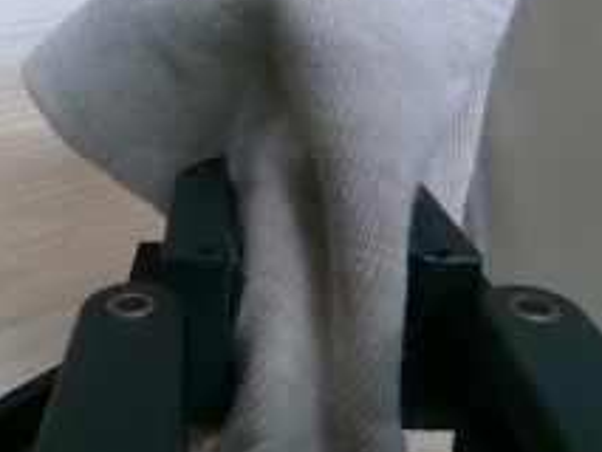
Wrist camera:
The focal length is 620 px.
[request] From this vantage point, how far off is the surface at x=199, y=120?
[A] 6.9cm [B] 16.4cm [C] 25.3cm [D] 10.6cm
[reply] D
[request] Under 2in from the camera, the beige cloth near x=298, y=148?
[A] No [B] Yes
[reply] A
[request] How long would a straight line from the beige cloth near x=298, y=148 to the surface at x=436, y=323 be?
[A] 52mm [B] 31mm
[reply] B
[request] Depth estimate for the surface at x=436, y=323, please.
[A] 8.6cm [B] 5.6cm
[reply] A
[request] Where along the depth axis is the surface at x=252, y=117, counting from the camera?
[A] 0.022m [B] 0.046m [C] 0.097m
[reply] C
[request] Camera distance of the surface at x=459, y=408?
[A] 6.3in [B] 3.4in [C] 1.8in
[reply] B
